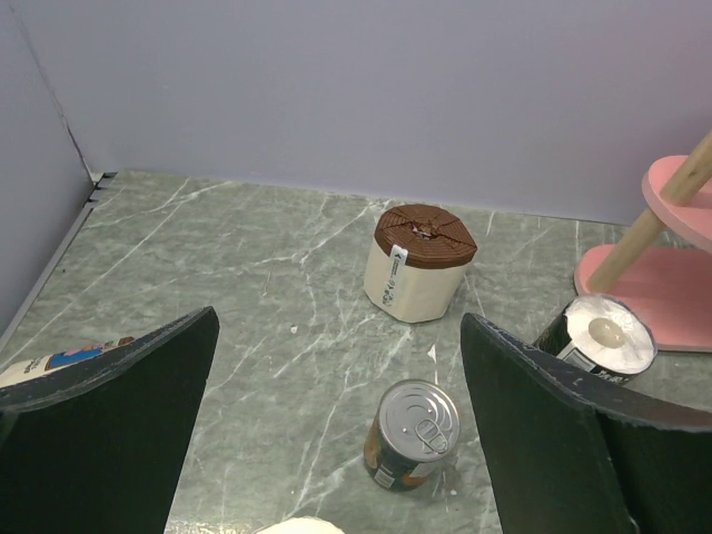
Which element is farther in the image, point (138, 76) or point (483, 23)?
point (138, 76)

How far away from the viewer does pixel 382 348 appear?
21.47 inches

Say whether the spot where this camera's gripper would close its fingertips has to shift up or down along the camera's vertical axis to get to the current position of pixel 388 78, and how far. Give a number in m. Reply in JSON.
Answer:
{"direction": "up", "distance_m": 0.274}

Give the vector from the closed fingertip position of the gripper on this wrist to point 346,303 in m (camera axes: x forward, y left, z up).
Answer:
(0.436, 0.005, -0.027)

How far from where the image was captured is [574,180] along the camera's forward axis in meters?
0.69

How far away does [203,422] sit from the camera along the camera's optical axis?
465mm

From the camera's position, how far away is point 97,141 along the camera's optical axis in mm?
669

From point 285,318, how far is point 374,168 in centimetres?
28.7

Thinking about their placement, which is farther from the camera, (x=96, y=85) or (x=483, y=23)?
(x=96, y=85)

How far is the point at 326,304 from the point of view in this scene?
580 mm

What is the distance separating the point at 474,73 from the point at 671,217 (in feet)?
0.96

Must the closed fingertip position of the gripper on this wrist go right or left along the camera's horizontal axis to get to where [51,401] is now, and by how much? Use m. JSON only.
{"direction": "left", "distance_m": 0.046}

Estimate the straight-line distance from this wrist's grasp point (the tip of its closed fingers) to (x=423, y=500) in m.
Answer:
0.37

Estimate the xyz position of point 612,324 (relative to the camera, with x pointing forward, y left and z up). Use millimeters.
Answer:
(477, -285, -60)

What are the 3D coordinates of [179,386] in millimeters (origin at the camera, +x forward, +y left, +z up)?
(119, 48, -32)

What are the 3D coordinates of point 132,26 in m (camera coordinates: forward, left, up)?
(0.536, 0.276, 0.304)

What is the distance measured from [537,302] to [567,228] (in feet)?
0.62

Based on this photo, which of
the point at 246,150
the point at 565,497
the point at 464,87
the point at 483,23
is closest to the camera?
the point at 565,497

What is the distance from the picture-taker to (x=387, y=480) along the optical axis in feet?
1.37

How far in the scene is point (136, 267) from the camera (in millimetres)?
585

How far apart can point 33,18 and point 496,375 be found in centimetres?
68.7

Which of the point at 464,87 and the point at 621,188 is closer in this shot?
the point at 464,87

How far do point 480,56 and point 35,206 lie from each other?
0.62 m

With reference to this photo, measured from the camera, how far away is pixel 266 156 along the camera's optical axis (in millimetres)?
683

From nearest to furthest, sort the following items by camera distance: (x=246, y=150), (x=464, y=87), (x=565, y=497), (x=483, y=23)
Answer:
1. (x=565, y=497)
2. (x=483, y=23)
3. (x=464, y=87)
4. (x=246, y=150)

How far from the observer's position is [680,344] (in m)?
0.57

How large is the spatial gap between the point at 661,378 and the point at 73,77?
882 millimetres
